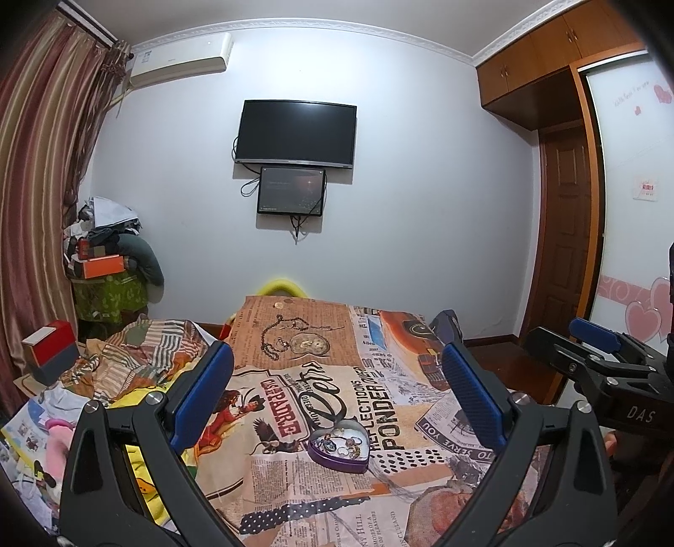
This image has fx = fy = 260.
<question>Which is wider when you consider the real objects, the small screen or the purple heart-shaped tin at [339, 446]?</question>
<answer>the small screen</answer>
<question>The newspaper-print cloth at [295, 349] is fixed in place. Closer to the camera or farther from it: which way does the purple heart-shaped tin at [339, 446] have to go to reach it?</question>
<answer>farther</answer>
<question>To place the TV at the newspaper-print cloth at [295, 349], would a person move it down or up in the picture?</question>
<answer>down</answer>
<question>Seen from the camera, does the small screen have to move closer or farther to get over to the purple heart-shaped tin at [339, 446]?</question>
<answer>closer</answer>
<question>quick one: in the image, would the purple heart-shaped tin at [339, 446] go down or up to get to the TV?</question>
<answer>up</answer>
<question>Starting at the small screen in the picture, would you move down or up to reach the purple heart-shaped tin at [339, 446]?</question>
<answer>down</answer>
